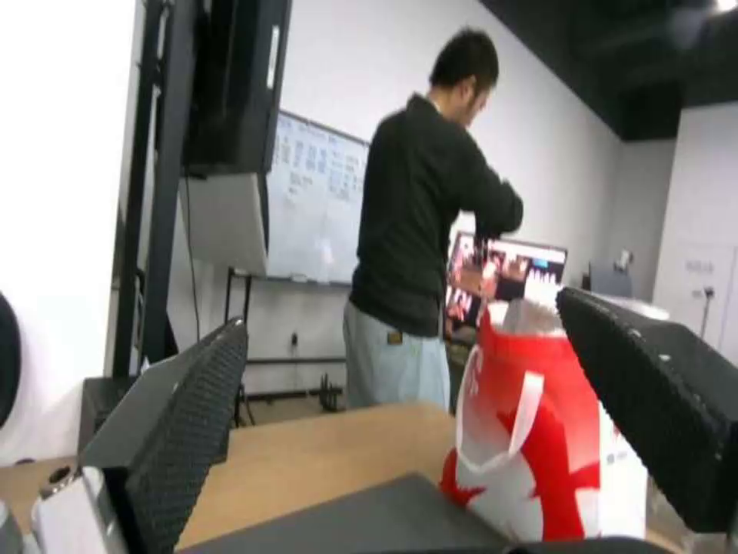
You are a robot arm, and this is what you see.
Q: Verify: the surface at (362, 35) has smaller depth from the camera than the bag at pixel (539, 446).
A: No.
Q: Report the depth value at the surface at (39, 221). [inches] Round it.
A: 21 inches.
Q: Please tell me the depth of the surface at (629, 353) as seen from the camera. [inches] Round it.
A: 3 inches.
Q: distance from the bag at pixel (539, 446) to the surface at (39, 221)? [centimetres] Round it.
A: 75 centimetres.
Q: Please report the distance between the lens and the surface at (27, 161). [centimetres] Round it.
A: 52 centimetres.
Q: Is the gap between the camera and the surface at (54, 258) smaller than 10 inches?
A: No.
